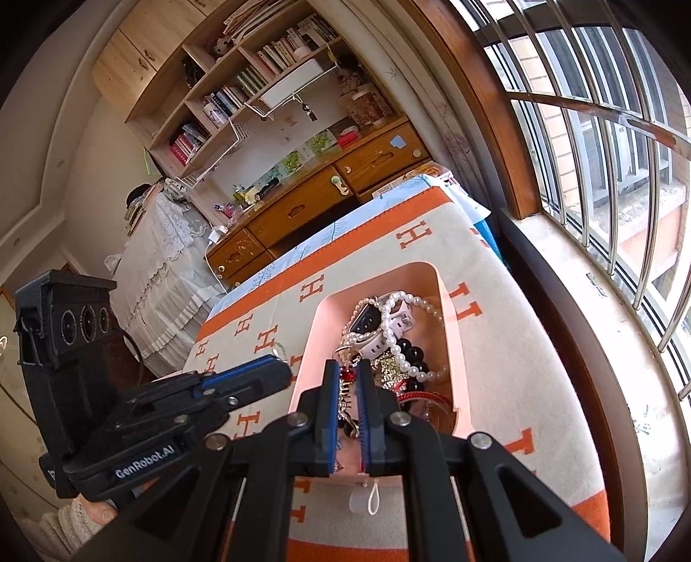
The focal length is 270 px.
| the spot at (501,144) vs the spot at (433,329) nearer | the spot at (433,329) |
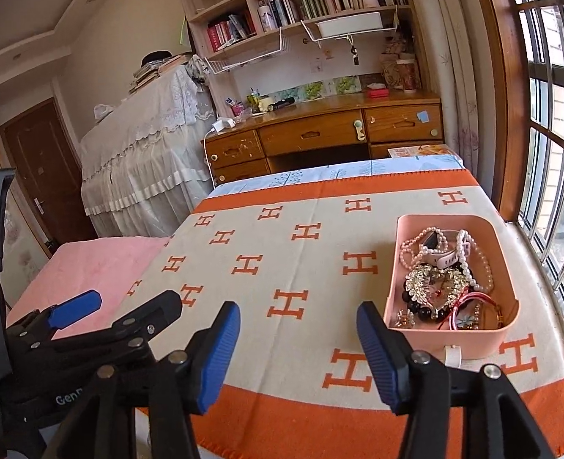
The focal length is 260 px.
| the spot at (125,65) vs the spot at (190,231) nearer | the spot at (190,231) |
